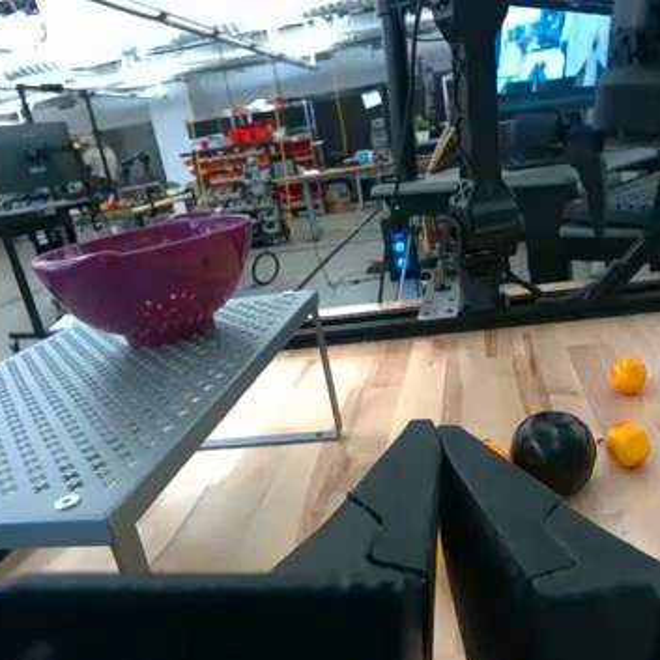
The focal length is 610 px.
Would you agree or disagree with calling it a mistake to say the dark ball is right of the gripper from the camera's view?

Disagree

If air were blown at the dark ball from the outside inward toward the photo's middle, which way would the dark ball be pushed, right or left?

Left

